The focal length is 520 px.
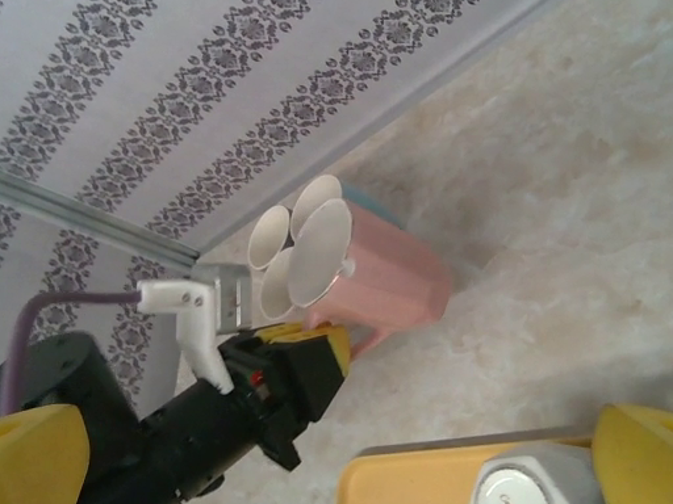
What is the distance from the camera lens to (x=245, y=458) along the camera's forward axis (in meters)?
0.660

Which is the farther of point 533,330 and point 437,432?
point 437,432

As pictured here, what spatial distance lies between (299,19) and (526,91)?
10.93 inches

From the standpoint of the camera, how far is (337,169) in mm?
742

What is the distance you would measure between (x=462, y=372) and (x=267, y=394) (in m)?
0.216

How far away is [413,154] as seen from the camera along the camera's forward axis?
0.628 meters

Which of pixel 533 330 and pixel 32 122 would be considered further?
pixel 32 122

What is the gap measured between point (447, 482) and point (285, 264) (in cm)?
27.2

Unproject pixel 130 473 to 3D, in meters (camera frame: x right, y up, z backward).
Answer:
(-0.112, -0.120, -0.283)

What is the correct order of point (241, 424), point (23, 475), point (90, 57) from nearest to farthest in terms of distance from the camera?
1. point (23, 475)
2. point (241, 424)
3. point (90, 57)

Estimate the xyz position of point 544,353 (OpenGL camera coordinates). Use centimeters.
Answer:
(16.7, -8.1, -41.5)

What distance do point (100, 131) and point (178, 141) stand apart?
0.115 m

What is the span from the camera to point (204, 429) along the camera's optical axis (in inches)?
12.15

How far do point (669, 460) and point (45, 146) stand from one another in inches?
35.41

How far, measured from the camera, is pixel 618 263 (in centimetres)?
39.6

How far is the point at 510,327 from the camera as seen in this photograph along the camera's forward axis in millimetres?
447

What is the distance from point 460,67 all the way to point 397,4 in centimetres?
11.2

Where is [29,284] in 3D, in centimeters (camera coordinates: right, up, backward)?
(-49.9, -5.2, -83.7)

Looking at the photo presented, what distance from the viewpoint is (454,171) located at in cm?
56.5

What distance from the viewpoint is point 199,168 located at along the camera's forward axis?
841 millimetres

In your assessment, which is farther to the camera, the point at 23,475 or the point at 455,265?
the point at 455,265

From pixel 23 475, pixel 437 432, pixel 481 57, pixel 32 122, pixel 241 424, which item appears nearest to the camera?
pixel 23 475

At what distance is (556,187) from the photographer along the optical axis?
460 mm
